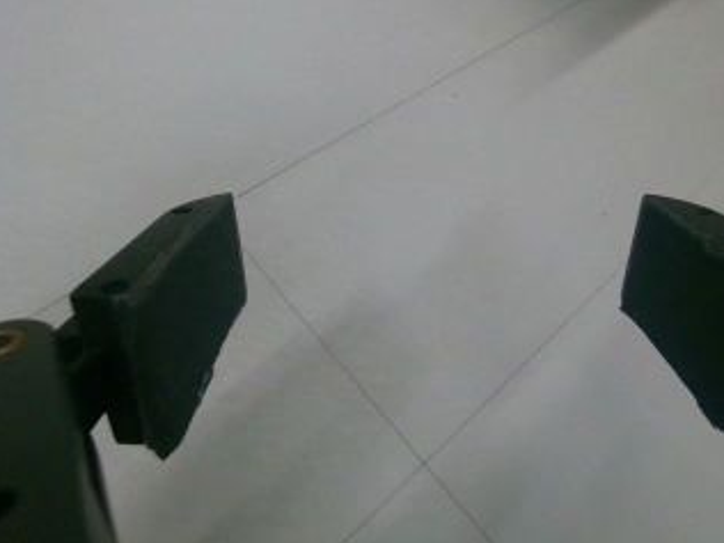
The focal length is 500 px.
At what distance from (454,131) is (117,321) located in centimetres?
13.3

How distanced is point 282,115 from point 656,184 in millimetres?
132

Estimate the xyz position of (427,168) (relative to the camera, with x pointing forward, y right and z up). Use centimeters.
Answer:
(16.3, 2.2, 3.4)

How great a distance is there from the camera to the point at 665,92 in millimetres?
188

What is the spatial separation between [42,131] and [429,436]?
145mm

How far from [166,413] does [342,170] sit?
0.336 feet

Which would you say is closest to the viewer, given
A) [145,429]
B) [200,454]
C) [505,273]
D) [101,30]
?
[145,429]

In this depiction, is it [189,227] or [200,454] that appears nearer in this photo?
[189,227]

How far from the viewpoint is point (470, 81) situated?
0.18 meters

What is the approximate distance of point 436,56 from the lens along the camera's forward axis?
7.35 inches

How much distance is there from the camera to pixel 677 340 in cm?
8.4

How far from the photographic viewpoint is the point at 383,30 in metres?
0.19

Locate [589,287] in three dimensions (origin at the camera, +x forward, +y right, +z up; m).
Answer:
(0.147, 0.070, -0.005)

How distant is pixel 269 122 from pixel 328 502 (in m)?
0.12

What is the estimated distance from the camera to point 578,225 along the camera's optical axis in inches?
6.18

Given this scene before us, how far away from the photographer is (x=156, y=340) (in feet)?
0.24

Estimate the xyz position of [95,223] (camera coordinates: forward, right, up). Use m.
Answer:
(0.145, -0.074, 0.013)

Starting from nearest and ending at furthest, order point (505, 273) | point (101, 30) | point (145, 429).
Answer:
point (145, 429), point (505, 273), point (101, 30)

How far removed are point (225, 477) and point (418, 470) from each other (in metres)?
0.04

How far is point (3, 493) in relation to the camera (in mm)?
48

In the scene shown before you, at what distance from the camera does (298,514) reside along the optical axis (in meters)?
0.12

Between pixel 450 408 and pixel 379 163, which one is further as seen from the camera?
pixel 379 163

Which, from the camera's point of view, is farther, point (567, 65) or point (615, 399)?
point (567, 65)
